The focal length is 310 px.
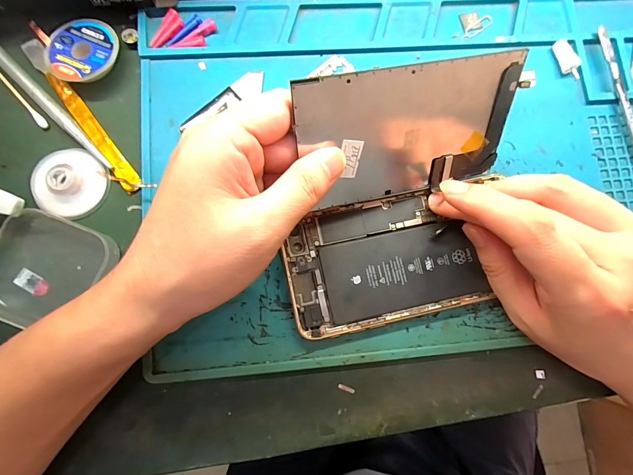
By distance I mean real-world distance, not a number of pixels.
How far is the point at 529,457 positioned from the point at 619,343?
399 mm

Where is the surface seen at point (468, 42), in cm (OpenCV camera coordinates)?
(10.9, -14.0, 22.4)

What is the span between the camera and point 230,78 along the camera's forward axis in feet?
0.686

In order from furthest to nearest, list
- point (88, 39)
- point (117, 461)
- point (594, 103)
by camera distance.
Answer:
point (594, 103), point (88, 39), point (117, 461)

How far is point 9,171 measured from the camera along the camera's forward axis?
18.8 cm

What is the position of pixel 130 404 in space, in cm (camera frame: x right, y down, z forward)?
(-10.8, 9.7, 18.1)

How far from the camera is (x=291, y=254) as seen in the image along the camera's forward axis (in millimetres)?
194

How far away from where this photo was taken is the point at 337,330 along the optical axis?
18.6 centimetres

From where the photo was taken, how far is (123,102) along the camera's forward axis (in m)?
0.204

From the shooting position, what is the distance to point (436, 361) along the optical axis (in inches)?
7.70

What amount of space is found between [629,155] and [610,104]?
0.127 ft

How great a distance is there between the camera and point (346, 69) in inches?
8.52

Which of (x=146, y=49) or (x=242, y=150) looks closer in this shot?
(x=242, y=150)

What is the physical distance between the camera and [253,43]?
212mm

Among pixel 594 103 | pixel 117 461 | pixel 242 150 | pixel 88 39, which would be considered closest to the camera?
pixel 242 150

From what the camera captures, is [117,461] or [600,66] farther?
[600,66]

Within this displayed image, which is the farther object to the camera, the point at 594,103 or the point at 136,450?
the point at 594,103

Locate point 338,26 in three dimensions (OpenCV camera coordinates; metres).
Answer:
(0.015, -0.149, 0.221)

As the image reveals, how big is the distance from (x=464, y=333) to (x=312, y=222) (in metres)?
0.118

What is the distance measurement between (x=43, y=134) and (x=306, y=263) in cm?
18.6

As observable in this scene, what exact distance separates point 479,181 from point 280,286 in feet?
0.485

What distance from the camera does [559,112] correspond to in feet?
0.729

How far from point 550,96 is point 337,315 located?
0.217m
